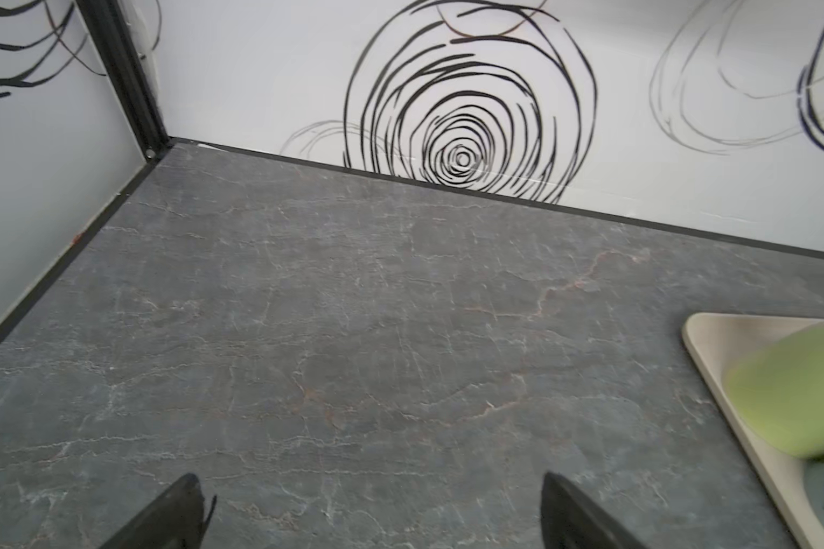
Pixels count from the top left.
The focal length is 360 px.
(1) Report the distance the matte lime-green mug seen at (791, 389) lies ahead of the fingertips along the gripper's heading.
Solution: 15.3 centimetres
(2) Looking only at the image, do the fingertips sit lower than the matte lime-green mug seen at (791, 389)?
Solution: yes
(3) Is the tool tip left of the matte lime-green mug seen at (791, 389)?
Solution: yes
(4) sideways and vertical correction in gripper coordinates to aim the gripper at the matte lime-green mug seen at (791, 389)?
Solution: right by 32.7 centimetres, down by 10.9 centimetres
